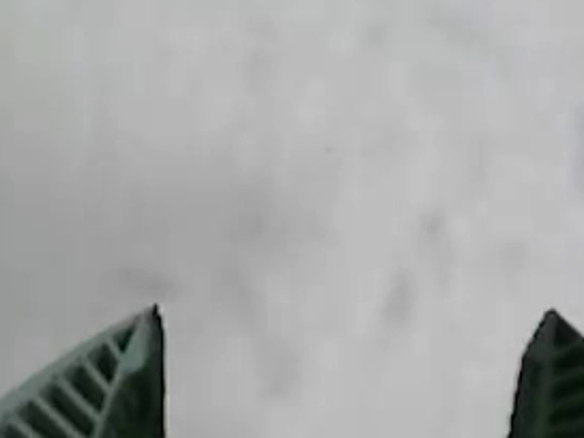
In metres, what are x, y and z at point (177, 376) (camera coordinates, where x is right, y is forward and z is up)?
(-0.021, 0.181, -0.029)

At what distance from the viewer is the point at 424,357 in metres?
0.180

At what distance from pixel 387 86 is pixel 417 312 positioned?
43 mm

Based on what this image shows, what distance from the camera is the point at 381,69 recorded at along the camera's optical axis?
0.189m

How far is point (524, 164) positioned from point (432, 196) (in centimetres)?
1.8

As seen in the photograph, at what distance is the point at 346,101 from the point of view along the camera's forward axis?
18.8 cm

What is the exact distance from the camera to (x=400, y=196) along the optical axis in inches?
7.27

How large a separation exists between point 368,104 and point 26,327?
77mm

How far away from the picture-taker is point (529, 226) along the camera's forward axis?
0.598 feet

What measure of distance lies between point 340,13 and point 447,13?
2.1cm

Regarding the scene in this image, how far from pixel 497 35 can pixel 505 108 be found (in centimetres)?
1.5

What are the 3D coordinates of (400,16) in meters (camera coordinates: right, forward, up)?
(0.021, 0.190, 0.040)

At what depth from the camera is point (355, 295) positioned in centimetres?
18.2

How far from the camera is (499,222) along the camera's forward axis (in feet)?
0.600

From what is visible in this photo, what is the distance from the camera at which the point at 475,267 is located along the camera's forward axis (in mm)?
182

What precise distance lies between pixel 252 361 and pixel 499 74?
7.2cm

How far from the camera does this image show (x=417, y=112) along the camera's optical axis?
187 millimetres

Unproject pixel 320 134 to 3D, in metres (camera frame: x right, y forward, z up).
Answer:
(0.006, 0.187, 0.016)
